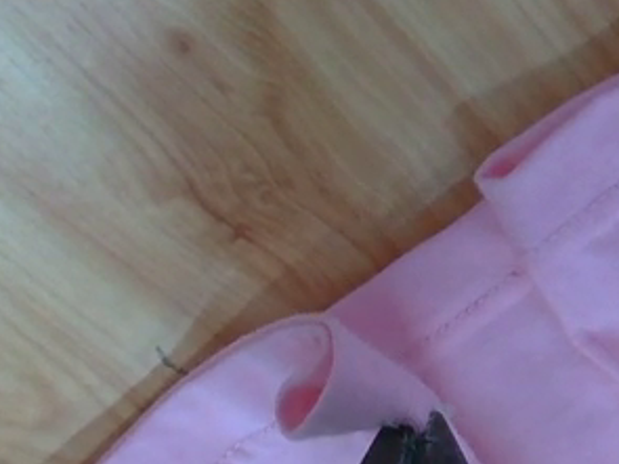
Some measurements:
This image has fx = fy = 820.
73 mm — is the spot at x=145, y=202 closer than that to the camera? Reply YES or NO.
NO
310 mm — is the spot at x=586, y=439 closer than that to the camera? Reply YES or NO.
YES
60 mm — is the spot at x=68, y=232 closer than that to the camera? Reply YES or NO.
NO
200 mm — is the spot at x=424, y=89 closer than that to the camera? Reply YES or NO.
YES
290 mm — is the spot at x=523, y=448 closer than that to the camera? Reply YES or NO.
YES
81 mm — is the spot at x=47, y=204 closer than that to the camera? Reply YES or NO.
NO
